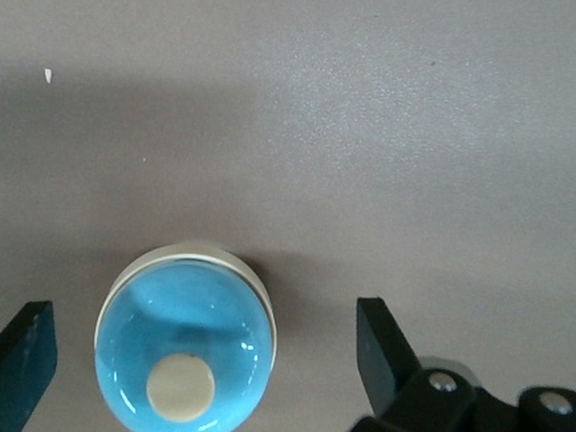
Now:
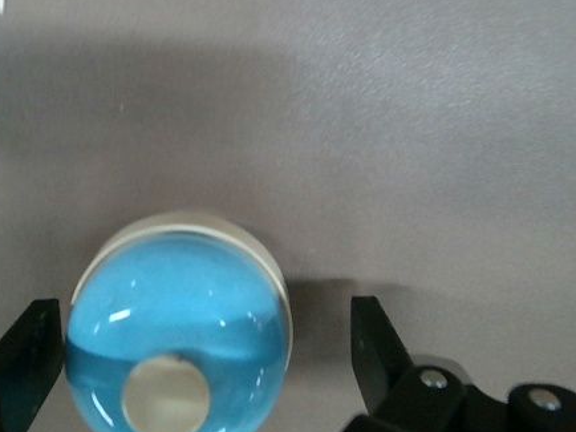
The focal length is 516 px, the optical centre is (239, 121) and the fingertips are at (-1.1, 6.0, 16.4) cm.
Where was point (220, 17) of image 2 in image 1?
[207, 60]
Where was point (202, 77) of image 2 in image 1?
[192, 111]
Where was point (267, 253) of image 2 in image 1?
[255, 275]
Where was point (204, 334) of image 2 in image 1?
[209, 337]
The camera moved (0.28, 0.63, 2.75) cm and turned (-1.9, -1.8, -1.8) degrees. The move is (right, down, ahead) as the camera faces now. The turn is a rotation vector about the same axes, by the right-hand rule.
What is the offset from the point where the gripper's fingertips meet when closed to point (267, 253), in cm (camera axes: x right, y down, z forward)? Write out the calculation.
Match in image 1: (255, 275)
Lens distortion: small
With the camera's turn undone = (255, 275) rotated by (1.9, 1.8, 1.8) degrees = (266, 257)
Shift in y = 257 - 253 = 4 px, too small to triangulate
Depth ≈ 15.1 cm
Right of the camera = (x - centre x) * depth / focal length = (267 - 239) * 15.1 / 516 = 0.8 cm
Down from the camera = (y - centre y) * depth / focal length = (253 - 121) * 15.1 / 516 = 3.9 cm
Offset = (right, down, depth) - fingertips = (0.8, 3.9, 15.1) - (-1.1, 6.0, 16.4) = (1.9, -2.1, -1.3) cm
Would the fingertips close on that exact spot? no
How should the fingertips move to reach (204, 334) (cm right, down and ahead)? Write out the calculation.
Match in image 1: (209, 337)
Lens distortion: small
With the camera's turn undone = (209, 337) rotated by (1.9, 1.8, 1.8) degrees = (219, 316)
Shift in y = 316 - 334 = -18 px
Pixels from centre = 316 - 121 = 195 px
Depth = (focal length * move down - pixels from centre * move ahead) / shift = (516 * 0.63 - 195 * 2.75) / (-18) = (325.08 - 536.25) / (-18) = -211.17 / (-18) = 11.7 cm
Right of the camera = (x - centre x) * depth / focal length = (204 - 239) * 11.7 / 516 = -0.8 cm
Down from the camera = (y - centre y) * depth / focal length = (334 - 121) * 11.7 / 516 = 4.8 cm
Offset = (right, down, depth) - fingertips = (-0.8, 4.8, 11.7) - (-1.1, 6.0, 16.4) = (0.3, -1.2, -4.7) cm
Would the fingertips close on that exact spot? maybe
